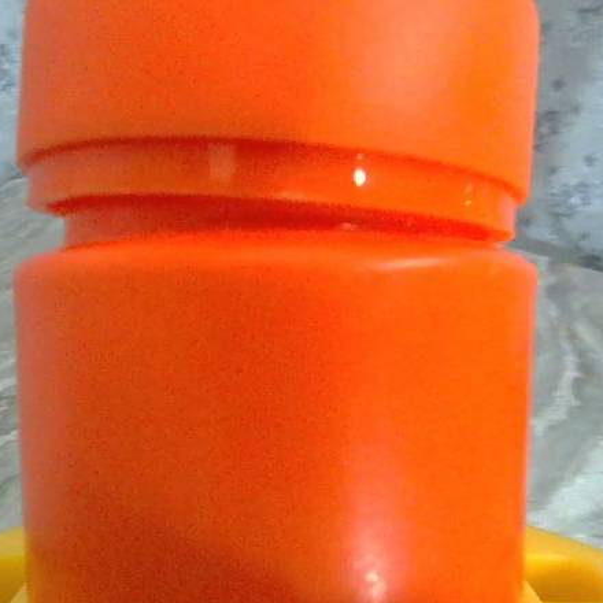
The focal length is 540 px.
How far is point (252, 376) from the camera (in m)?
0.045
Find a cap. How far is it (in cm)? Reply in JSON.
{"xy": [425, 82], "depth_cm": 4.6}
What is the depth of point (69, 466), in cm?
5.1
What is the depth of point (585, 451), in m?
0.377
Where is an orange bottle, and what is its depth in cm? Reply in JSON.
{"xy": [273, 329], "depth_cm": 4.5}
